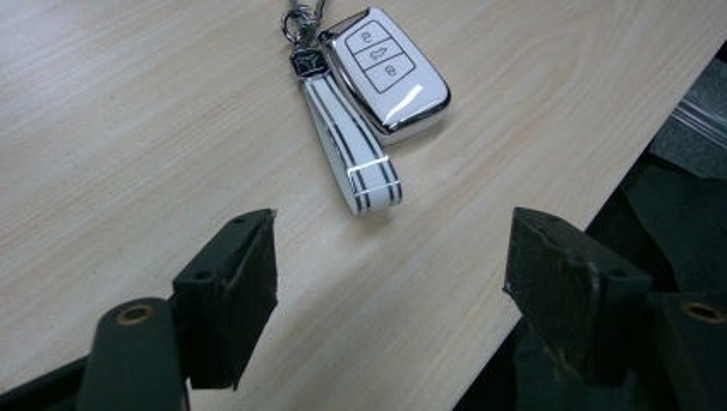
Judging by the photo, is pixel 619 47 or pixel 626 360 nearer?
pixel 626 360

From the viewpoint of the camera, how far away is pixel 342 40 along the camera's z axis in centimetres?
16.5

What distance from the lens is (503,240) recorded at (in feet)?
0.48

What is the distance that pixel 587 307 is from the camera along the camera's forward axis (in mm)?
67

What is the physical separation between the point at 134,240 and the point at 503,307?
0.14 m

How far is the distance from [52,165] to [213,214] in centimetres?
6.7

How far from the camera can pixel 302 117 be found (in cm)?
16.5

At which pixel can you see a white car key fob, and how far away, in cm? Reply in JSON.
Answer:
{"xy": [386, 72], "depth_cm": 15.8}

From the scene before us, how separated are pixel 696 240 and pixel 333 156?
0.28 metres

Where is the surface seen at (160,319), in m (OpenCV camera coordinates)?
(-0.034, 0.019, 0.062)

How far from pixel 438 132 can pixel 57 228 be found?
154 millimetres

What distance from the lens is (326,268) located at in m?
0.14

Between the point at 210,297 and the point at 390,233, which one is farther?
the point at 390,233

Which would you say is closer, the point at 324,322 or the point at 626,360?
the point at 626,360

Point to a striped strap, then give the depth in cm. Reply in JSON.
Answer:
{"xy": [350, 154], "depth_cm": 13.4}

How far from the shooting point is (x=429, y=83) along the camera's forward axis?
0.16 m

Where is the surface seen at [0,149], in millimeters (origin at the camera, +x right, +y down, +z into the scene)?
(-142, -22, 144)

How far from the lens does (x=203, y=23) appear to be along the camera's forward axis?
7.24 inches

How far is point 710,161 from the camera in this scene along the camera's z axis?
1.11 m
